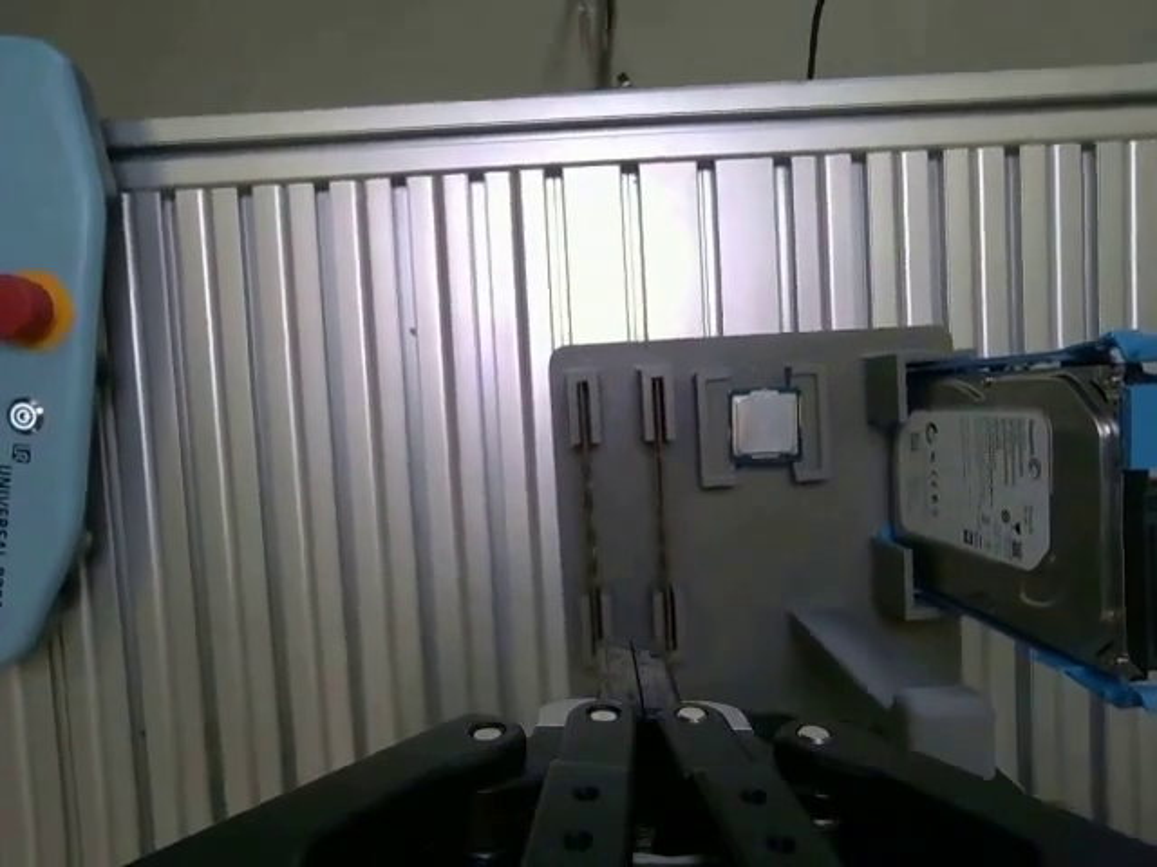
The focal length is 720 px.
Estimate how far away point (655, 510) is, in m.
0.366
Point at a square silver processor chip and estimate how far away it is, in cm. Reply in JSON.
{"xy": [765, 414], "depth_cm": 35.3}
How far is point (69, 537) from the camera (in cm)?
33.8
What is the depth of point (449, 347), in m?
0.369
